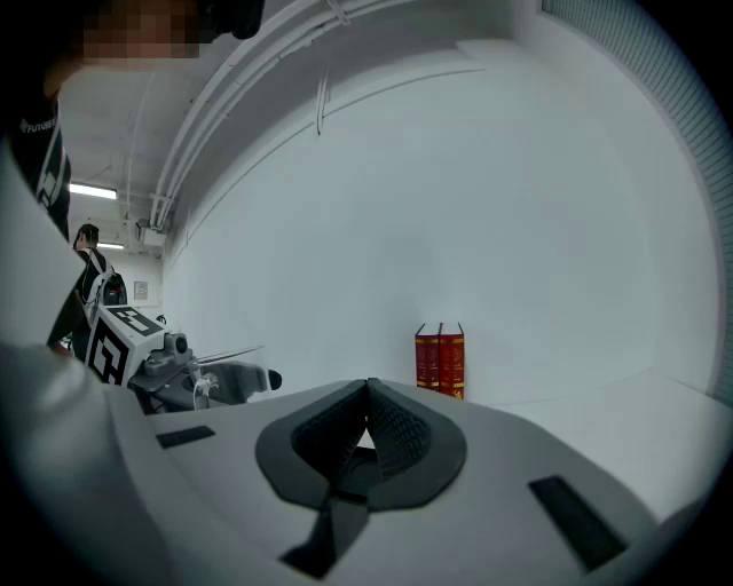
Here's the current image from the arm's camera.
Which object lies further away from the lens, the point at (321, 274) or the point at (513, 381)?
point at (321, 274)
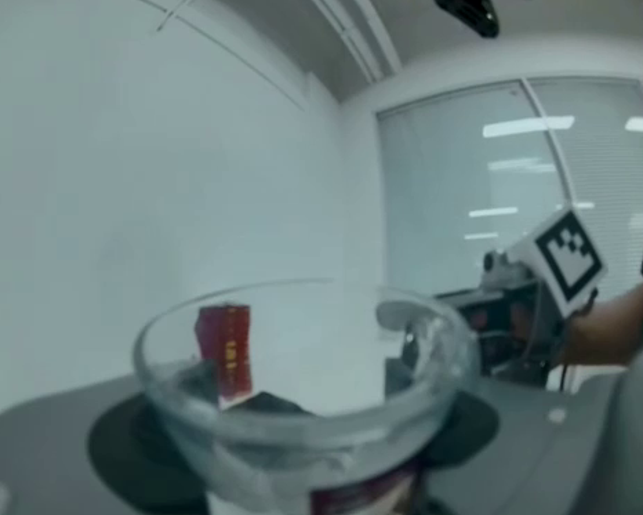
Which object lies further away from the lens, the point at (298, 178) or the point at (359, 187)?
point at (359, 187)
